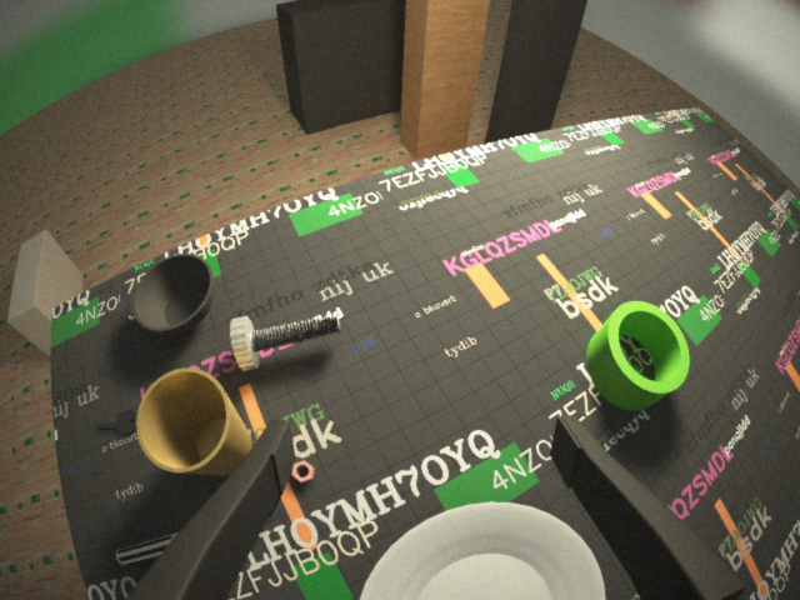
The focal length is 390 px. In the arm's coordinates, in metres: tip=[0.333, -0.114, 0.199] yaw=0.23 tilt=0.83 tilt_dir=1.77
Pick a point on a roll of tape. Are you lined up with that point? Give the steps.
Roll of tape: pixel (656, 344)
Going straight down, the gripper lands at: (405, 486)
Error right in the picture ~ 0.266 m
Error up in the picture ~ 0.118 m
Picture right, in the arm's axes = (cos(yaw), sin(yaw)) = (cos(0.23), sin(0.23)) = (0.974, 0.228)
Picture up, in the arm's axes = (-sin(yaw), cos(yaw)) = (-0.228, 0.974)
Move = error right * picture right + error up * picture up = 0.266 * (0.974, 0.228) + 0.118 * (-0.228, 0.974) = (0.232, 0.176) m
Goal = tip + move = (0.333, -0.114) + (0.232, 0.176) = (0.565, 0.062) m
Length of the move = sqrt(0.232**2 + 0.176**2) = 0.291 m
Lined up (within 0.02 m)? 0.291 >= 0.02, so no
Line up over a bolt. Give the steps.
Bolt: pixel (275, 336)
Going straight down, the gripper lands at: (405, 486)
Error right in the picture ~ -0.115 m
Error up in the picture ~ 0.119 m
Picture right, in the arm's axes = (cos(yaw), sin(yaw)) = (cos(0.23), sin(0.23)) = (0.974, 0.228)
Picture up, in the arm's axes = (-sin(yaw), cos(yaw)) = (-0.228, 0.974)
Move = error right * picture right + error up * picture up = -0.115 * (0.974, 0.228) + 0.119 * (-0.228, 0.974) = (-0.139, 0.090) m
Goal = tip + move = (0.333, -0.114) + (-0.139, 0.090) = (0.194, -0.024) m
Length of the move = sqrt((-0.139)**2 + 0.090**2) = 0.166 m
Lined up before moving (within 0.02 m)? 0.166 >= 0.02, so no
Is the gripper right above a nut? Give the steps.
Nut: pixel (296, 471)
Going straight down, the gripper lands at: (405, 486)
Error right in the picture ~ -0.089 m
Error up in the picture ~ 0.009 m
Picture right, in the arm's axes = (cos(yaw), sin(yaw)) = (cos(0.23), sin(0.23)) = (0.974, 0.228)
Picture up, in the arm's axes = (-sin(yaw), cos(yaw)) = (-0.228, 0.974)
Move = error right * picture right + error up * picture up = -0.089 * (0.974, 0.228) + 0.009 * (-0.228, 0.974) = (-0.089, -0.012) m
Goal = tip + move = (0.333, -0.114) + (-0.089, -0.012) = (0.244, -0.126) m
Length of the move = sqrt((-0.089)**2 + (-0.012)**2) = 0.090 m
Lined up (within 0.02 m)? 0.090 >= 0.02, so no
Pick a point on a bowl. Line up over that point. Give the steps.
Bowl: pixel (174, 294)
Going straight down, the gripper lands at: (405, 486)
Error right in the picture ~ -0.252 m
Error up in the picture ~ 0.180 m
Picture right, in the arm's axes = (cos(yaw), sin(yaw)) = (cos(0.23), sin(0.23)) = (0.974, 0.228)
Picture up, in the arm's axes = (-sin(yaw), cos(yaw)) = (-0.228, 0.974)
Move = error right * picture right + error up * picture up = -0.252 * (0.974, 0.228) + 0.180 * (-0.228, 0.974) = (-0.286, 0.118) m
Goal = tip + move = (0.333, -0.114) + (-0.286, 0.118) = (0.047, 0.004) m
Length of the move = sqrt((-0.286)**2 + 0.118**2) = 0.309 m
Lined up before moving (within 0.02 m)? 0.309 >= 0.02, so no
